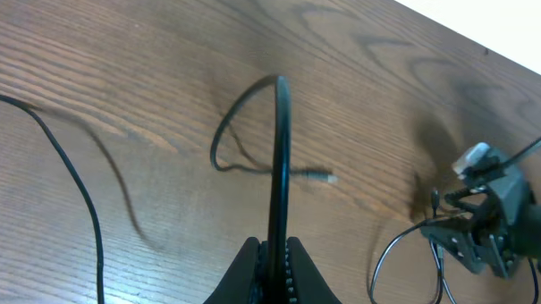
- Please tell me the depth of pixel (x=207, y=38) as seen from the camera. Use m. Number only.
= 0.380
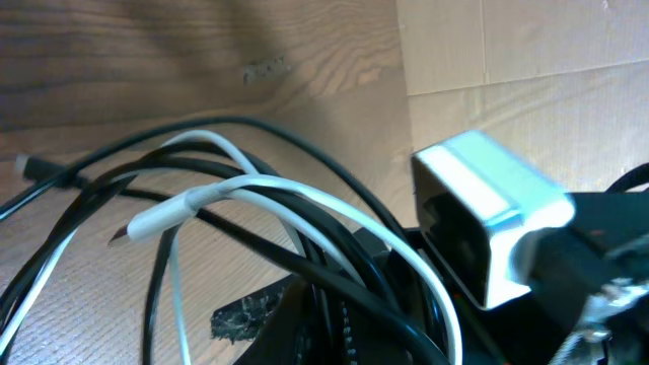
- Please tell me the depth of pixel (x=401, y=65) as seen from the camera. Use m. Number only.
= 0.741
